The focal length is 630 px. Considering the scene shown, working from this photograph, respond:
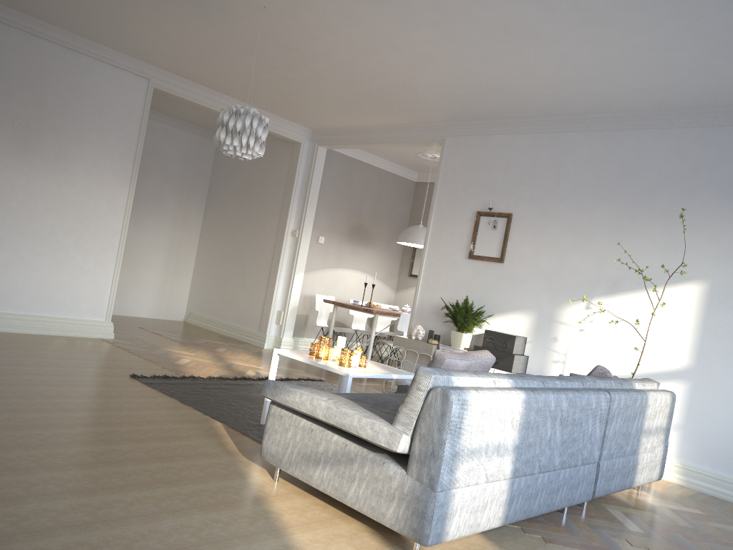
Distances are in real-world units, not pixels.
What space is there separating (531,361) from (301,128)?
4.09 metres

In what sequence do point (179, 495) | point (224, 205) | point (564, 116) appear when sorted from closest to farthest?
point (179, 495)
point (564, 116)
point (224, 205)

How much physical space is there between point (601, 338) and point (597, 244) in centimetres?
78

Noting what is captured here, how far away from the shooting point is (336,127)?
752 centimetres

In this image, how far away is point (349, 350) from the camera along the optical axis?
13.0ft

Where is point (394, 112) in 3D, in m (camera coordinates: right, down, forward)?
(0.28, -1.75, 6.42)

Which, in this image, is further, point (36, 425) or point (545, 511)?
point (36, 425)

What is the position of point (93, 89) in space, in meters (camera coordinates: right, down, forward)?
(-2.61, -1.87, 6.08)

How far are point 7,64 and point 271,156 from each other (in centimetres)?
339

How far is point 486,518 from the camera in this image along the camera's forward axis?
105 inches

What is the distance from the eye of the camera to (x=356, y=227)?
28.9ft

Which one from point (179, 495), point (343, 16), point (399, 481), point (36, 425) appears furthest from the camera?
point (343, 16)

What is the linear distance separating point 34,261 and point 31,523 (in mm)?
4300

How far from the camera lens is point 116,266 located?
6445 millimetres

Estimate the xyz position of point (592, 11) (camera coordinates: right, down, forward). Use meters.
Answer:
(1.29, -1.56, 3.62)

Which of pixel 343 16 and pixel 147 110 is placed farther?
pixel 147 110

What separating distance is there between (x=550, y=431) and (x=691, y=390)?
2289mm

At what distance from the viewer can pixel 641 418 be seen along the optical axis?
3811mm

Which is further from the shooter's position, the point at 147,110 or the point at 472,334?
the point at 147,110

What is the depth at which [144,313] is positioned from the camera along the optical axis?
8.86m

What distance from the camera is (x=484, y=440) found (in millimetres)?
2572

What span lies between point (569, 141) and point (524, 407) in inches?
139

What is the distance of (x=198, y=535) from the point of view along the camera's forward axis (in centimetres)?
235
